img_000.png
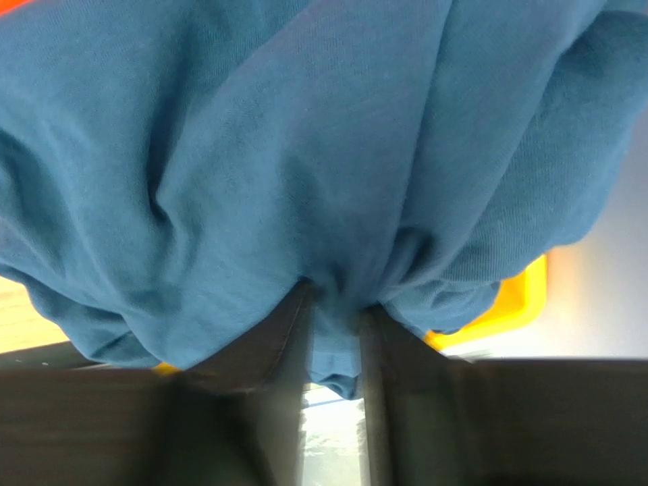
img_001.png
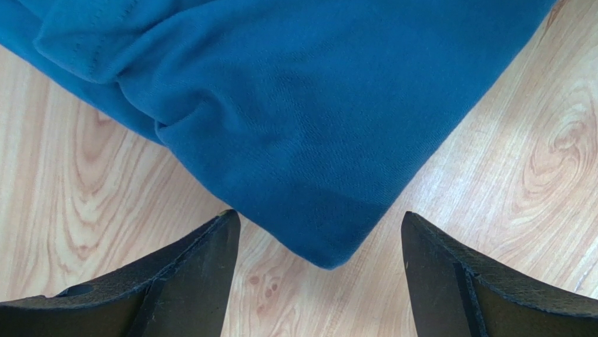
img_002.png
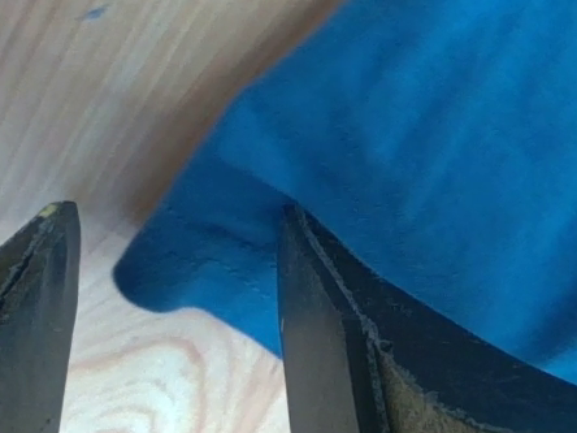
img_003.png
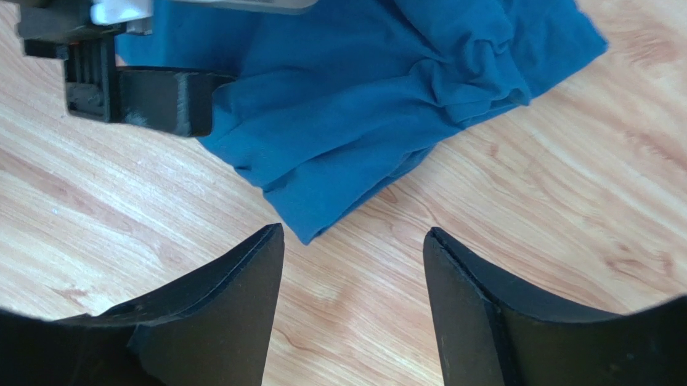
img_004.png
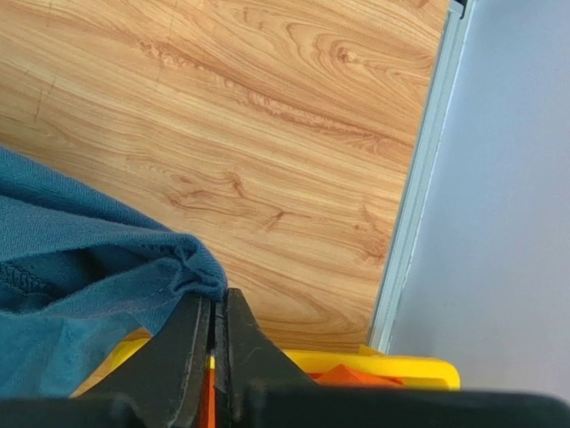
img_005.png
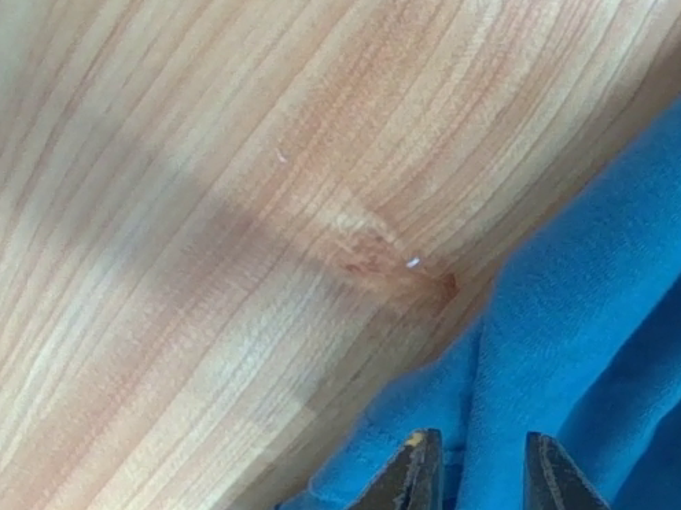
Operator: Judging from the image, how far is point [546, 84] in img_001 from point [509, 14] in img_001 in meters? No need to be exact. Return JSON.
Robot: {"result_m": 0.05}
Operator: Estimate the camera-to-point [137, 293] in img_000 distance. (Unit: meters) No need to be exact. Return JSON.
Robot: {"result_m": 0.16}
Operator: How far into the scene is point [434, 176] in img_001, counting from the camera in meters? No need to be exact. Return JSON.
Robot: {"result_m": 0.18}
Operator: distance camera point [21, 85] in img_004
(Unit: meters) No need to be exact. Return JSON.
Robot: {"result_m": 0.29}
